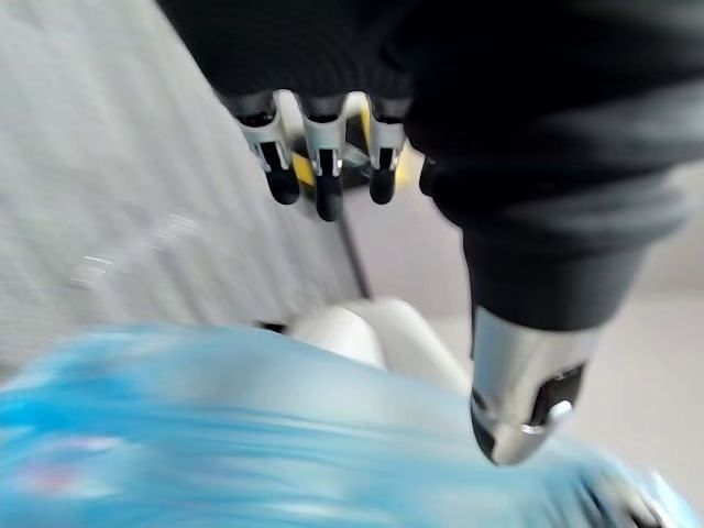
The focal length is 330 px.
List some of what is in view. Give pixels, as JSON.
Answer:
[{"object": "bag", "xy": [220, 439]}]

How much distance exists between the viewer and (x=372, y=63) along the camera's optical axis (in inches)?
2.38

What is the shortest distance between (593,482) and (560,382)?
0.101 m

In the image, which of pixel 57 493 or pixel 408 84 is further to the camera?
pixel 57 493

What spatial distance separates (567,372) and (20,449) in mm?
241

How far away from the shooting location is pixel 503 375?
7.6cm

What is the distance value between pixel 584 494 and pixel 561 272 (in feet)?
0.448

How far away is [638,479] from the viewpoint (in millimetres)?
127

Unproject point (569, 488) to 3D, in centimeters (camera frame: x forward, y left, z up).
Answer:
(14.2, -8.9, -9.3)

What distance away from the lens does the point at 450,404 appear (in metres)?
0.224

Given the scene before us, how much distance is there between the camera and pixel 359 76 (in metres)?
0.067

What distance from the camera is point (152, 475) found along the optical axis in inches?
6.68

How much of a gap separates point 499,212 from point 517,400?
0.163 feet

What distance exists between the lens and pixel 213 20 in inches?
2.22

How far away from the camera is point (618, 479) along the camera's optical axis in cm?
12.9

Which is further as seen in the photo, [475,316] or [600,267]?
[475,316]

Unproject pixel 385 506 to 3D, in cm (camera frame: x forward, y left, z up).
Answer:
(17.2, -1.2, -12.1)

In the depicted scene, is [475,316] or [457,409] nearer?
[475,316]
